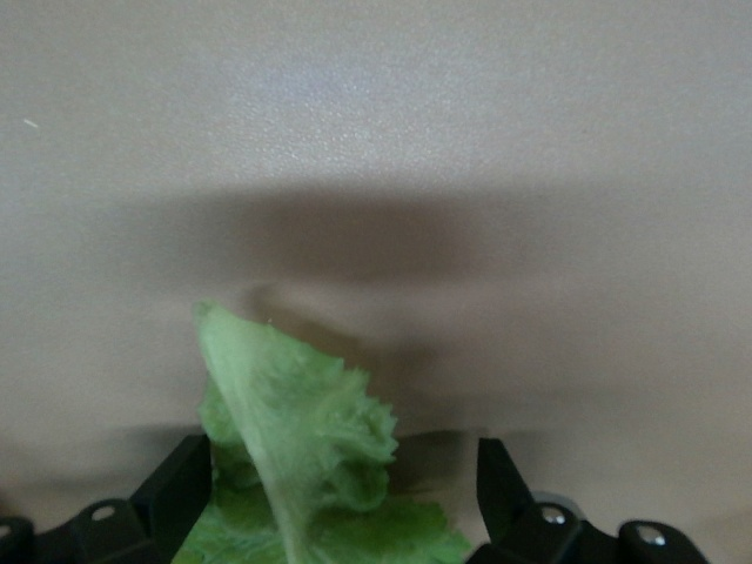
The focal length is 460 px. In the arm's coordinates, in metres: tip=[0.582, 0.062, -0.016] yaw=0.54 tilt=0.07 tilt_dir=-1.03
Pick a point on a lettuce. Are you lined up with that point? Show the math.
Lettuce: pixel (303, 445)
Where the gripper would land: (348, 449)
Error right in the image ≈ -0.011 m
Error up in the image ≈ 0.020 m
Image right, in the arm's axes = (cos(yaw), sin(yaw)) = (cos(0.54), sin(0.54)) = (0.858, 0.514)
Image up, in the arm's axes = (-sin(yaw), cos(yaw)) = (-0.514, 0.858)
Move = error right × image right + error up × image up = -0.011 × (0.858, 0.514) + 0.020 × (-0.514, 0.858) = (-0.020, 0.012) m
Goal = tip + move = (0.582, 0.062) + (-0.020, 0.012) = (0.562, 0.074) m
Length of the move = √((-0.020)² + 0.012²) = 0.023 m
Lined up (within 0.02 m)? 0.023 ≥ 0.02, so no
